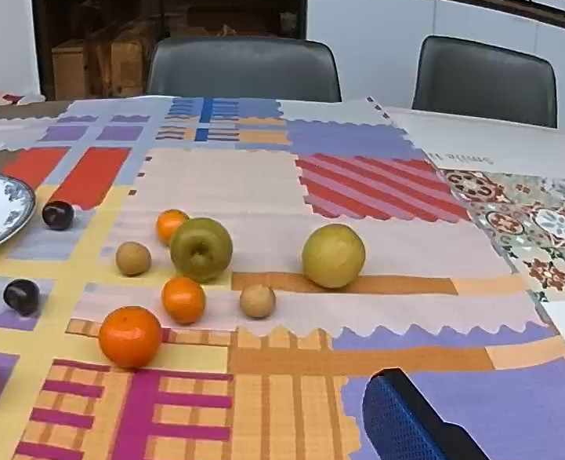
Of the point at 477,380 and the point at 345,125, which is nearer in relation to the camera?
the point at 477,380

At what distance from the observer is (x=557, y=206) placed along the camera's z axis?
0.59 metres

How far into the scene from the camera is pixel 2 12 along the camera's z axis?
1.50 metres

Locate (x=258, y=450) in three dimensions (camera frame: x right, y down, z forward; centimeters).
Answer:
(-0.9, 12.2, 25.1)

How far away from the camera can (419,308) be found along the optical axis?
37.9 cm

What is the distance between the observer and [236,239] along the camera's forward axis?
1.454 ft

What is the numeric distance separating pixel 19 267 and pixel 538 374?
1.409ft

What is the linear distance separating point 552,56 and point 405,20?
0.56 m

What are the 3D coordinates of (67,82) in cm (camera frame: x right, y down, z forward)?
(-70.4, -50.2, 145.3)

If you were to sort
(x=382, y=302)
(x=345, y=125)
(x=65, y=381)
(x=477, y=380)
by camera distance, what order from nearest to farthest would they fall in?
(x=65, y=381) → (x=477, y=380) → (x=382, y=302) → (x=345, y=125)

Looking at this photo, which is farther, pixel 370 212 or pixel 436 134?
pixel 436 134

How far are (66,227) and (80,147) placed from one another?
0.758 ft

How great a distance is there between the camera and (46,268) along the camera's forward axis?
37.1 cm

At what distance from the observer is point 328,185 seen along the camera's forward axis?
22.05 inches

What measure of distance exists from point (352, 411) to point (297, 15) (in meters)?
1.33

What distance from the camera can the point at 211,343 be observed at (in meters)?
0.32

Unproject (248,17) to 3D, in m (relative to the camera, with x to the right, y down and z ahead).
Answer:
(-0.086, -0.680, 1.455)

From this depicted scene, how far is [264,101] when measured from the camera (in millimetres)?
865

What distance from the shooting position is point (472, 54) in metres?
1.03

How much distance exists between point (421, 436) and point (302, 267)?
0.33 metres

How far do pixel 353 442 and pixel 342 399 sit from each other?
0.03 m

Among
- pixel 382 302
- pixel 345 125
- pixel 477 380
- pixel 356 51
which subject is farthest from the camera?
pixel 356 51

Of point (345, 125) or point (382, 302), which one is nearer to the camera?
point (382, 302)
